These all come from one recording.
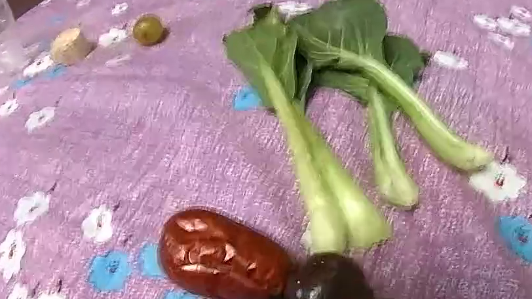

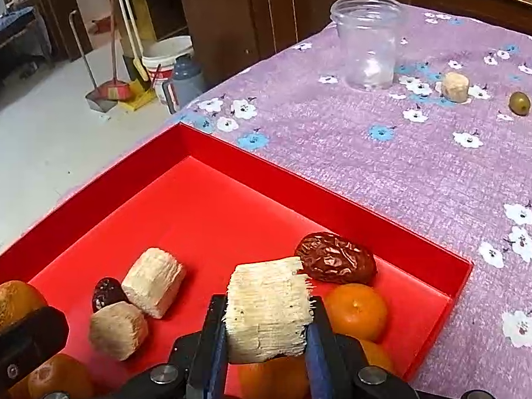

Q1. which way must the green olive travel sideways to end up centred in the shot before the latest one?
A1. right

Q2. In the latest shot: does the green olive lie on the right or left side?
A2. right

